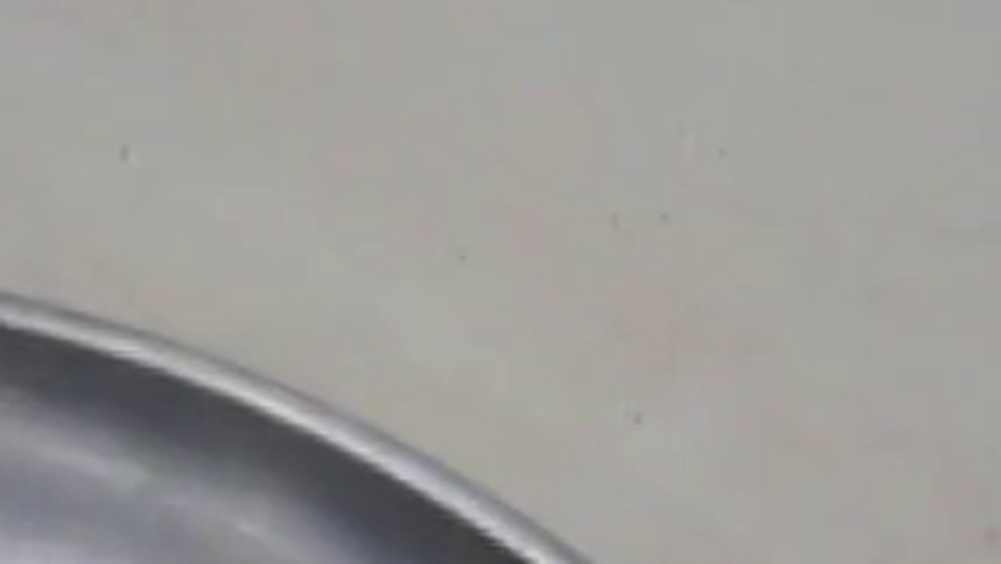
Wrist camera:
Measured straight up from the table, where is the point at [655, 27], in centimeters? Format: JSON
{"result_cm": 0.0}
